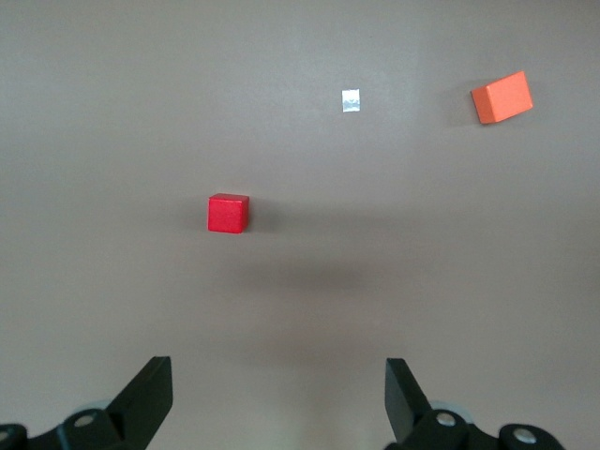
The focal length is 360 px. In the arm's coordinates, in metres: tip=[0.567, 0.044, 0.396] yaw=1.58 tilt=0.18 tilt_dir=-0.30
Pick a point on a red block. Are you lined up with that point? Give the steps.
Red block: pixel (228, 208)
Spot straight below the gripper: (310, 203)
Error right in the picture ≈ -0.112 m
Error up in the picture ≈ 0.004 m
Picture right, in the arm's axes = (cos(yaw), sin(yaw)) = (cos(1.58), sin(1.58)) = (-0.009, 1.000)
Picture up, in the arm's axes = (-sin(yaw), cos(yaw)) = (-1.000, -0.009)
Move = error right * picture right + error up * picture up = -0.112 * (-0.009, 1.000) + 0.004 * (-1.000, -0.009) = (-0.003, -0.112) m
New position = tip + move = (0.567, 0.044) + (-0.003, -0.112) = (0.564, -0.068) m
Distance to move = sqrt((-0.003)^2 + (-0.112)^2) = 0.112 m
Lined up (within 0.02 m)? 0.112 >= 0.02, so no
